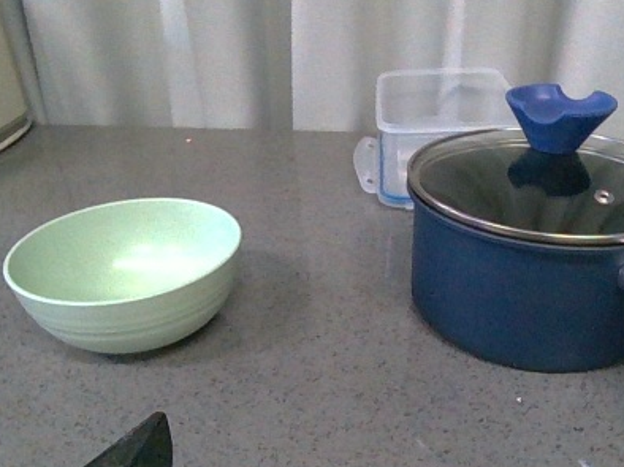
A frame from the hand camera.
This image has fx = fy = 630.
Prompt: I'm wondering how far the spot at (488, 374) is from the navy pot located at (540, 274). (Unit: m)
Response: Roughly 0.069 meters.

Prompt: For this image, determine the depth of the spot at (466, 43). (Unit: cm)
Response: That's 69.8 centimeters.

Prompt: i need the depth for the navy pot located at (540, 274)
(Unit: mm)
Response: 310 millimeters or so.

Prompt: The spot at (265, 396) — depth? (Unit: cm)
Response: The camera is 33.7 centimeters from the spot at (265, 396).

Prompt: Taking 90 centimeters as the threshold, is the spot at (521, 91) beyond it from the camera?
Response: No

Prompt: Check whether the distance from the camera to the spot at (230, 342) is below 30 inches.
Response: Yes

